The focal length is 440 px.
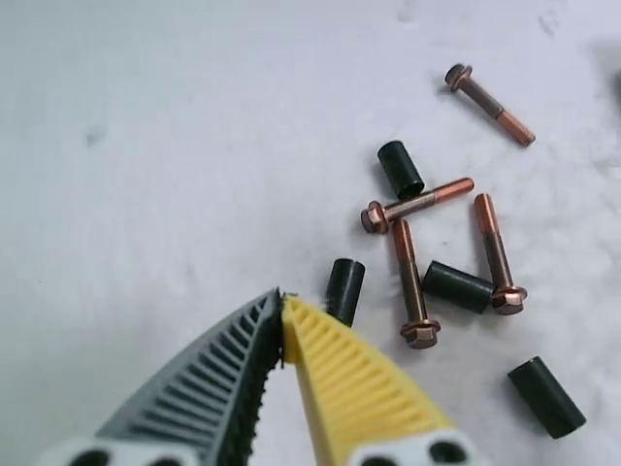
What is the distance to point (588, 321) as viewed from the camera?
23.2 centimetres

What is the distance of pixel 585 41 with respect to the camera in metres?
0.334

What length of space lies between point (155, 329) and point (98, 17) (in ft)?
0.909

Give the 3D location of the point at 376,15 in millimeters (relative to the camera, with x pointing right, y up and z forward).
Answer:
(52, 176, 354)

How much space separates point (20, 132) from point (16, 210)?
6.6cm

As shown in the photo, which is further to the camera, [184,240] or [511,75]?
[511,75]

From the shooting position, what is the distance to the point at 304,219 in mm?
266

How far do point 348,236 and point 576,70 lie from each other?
21.8 cm

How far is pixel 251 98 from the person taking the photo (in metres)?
0.315

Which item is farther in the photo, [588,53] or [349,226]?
[588,53]

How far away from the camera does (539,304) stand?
238mm

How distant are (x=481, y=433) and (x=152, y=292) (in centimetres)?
18.4

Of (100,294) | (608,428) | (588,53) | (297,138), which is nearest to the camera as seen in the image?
(608,428)

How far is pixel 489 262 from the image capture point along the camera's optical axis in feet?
0.806

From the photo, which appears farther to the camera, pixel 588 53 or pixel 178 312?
pixel 588 53

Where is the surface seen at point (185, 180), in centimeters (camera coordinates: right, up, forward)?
(-8.1, 3.4, 28.2)

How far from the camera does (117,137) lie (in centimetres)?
30.0

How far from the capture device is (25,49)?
0.346 m

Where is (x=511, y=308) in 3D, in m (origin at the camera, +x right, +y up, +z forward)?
(0.103, -0.038, 0.226)

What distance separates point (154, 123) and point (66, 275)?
118 millimetres

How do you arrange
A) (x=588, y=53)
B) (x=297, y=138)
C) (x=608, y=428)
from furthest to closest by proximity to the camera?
(x=588, y=53) → (x=297, y=138) → (x=608, y=428)

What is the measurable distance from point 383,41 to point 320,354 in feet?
0.981

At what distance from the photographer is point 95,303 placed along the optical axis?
243 mm
